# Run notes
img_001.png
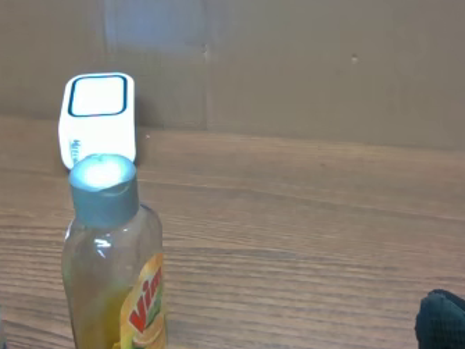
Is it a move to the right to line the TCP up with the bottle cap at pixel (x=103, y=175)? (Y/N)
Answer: N.
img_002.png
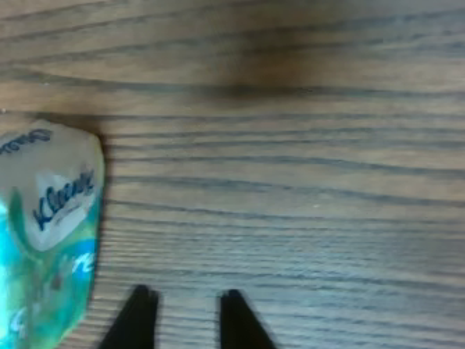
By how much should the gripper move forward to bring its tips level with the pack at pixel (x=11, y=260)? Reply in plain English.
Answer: 15mm more.
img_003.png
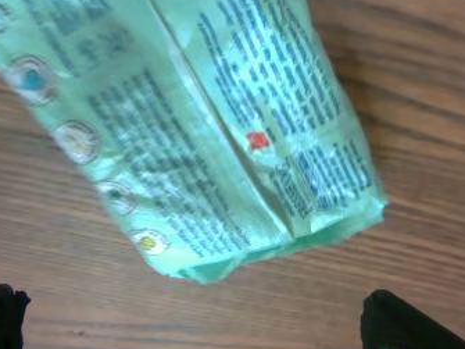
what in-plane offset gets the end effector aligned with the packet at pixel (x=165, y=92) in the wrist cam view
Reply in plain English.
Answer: Jog 9mm to the left and 37mm up.
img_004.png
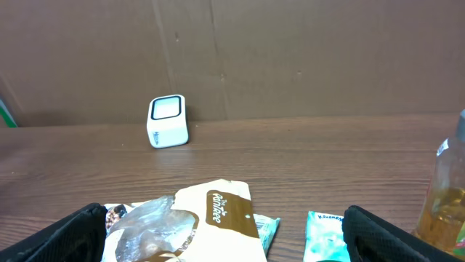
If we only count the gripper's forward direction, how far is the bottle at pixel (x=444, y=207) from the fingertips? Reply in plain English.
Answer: 93mm or so.
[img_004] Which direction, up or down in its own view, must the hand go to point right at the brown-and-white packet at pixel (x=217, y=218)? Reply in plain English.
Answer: It has to go down to point at the brown-and-white packet at pixel (x=217, y=218).
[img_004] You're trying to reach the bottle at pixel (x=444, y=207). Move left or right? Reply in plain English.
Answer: Right, no doubt.
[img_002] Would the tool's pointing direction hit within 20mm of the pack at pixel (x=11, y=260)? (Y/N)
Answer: N.
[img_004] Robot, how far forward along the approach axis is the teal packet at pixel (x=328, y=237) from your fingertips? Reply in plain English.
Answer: Looks like 115mm.
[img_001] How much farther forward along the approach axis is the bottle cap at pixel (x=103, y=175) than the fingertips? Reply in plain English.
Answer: The bottle cap at pixel (x=103, y=175): 109mm.
